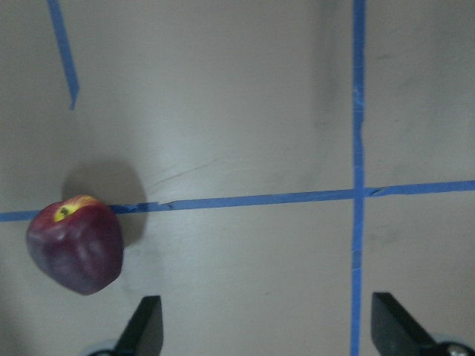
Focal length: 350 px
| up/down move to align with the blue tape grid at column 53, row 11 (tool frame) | up 17.5 cm |
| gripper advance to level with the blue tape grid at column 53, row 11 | 12.8 cm |
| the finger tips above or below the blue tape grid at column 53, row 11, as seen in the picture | below |
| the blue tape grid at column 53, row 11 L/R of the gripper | left |
